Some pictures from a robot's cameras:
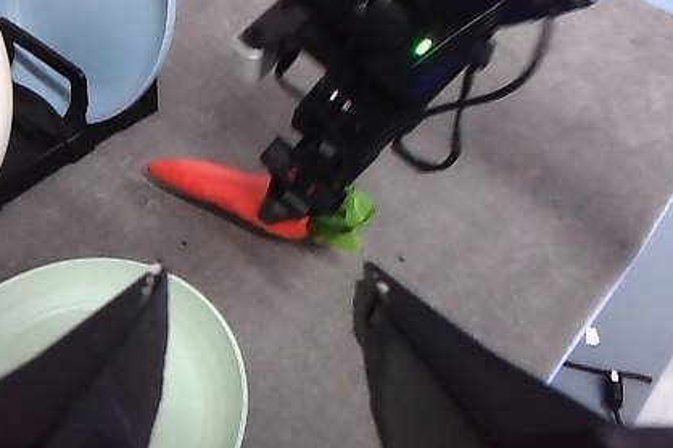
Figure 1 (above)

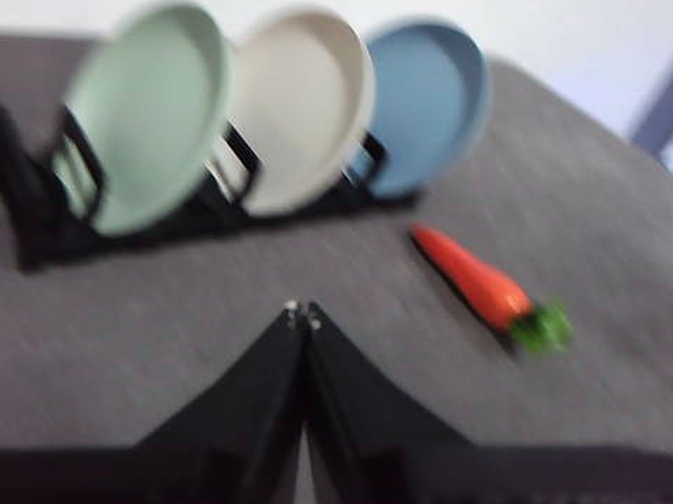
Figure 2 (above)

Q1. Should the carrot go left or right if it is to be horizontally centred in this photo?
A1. left

